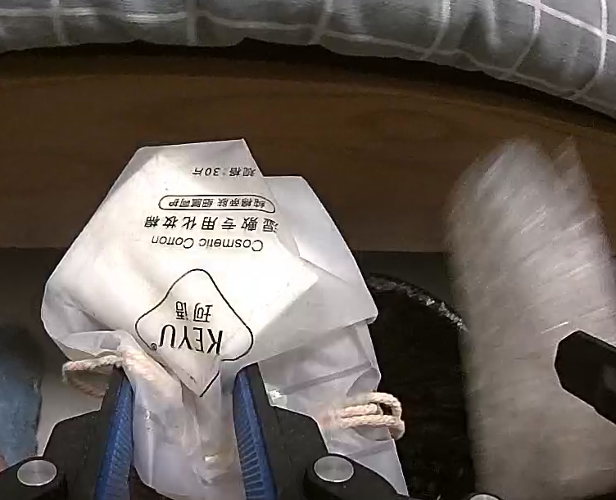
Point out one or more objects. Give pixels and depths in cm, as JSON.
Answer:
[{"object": "cosmetic cotton bag", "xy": [195, 295], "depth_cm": 11.2}]

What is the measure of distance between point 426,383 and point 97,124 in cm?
32.9

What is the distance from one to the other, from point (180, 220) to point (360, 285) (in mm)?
49

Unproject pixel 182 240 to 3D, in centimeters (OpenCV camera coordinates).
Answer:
(-3.0, -0.2, 11.9)

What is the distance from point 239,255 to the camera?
11.6 cm

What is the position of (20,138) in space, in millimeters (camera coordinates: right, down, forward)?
(-139, -57, 215)

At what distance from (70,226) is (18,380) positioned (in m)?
0.261

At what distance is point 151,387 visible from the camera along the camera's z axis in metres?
0.105

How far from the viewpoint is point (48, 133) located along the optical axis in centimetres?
21.7

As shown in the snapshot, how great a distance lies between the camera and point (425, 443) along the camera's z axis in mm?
415

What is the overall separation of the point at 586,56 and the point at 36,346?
1.866 ft

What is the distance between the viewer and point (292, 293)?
114 mm

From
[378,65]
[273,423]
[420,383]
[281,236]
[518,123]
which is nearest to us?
[273,423]

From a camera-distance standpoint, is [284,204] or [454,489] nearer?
[284,204]

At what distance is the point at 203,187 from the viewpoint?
0.416ft

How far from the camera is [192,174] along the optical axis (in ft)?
0.425

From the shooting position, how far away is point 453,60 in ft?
0.656

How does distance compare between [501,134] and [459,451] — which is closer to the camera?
[501,134]
